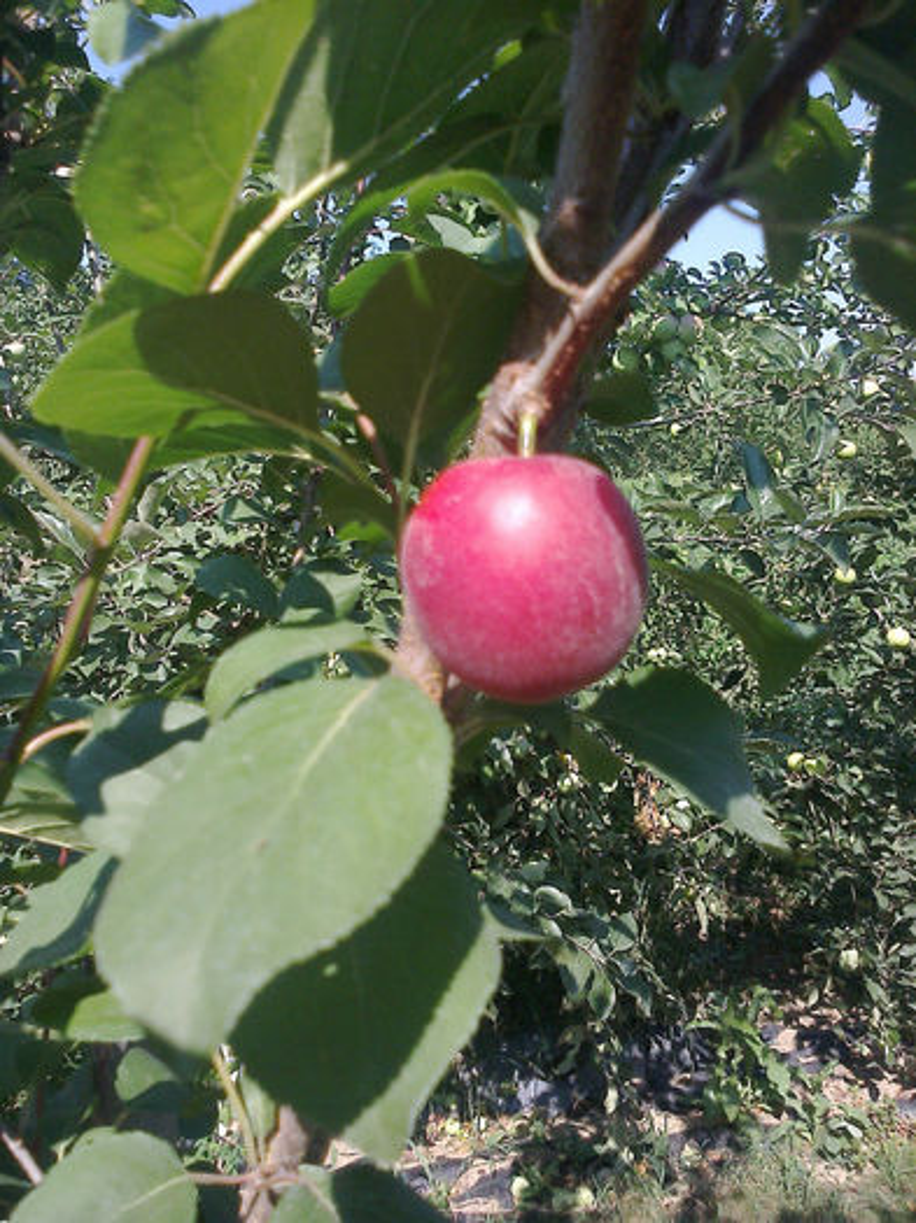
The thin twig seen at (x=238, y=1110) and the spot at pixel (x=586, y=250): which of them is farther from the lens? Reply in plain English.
Of the thin twig seen at (x=238, y=1110) and the spot at pixel (x=586, y=250), the one farther from the camera is the thin twig seen at (x=238, y=1110).

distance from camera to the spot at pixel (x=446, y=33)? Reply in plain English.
The range from the camera to the spot at pixel (x=446, y=33) is 0.359 m.

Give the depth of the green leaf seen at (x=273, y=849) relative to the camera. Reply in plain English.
The green leaf seen at (x=273, y=849) is at a depth of 0.302 m.

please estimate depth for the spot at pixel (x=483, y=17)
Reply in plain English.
From the lens, the spot at pixel (x=483, y=17) is about 0.365 m away.

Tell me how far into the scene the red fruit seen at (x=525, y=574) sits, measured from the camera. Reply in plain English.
The estimated depth of the red fruit seen at (x=525, y=574) from the camera is 0.343 m.

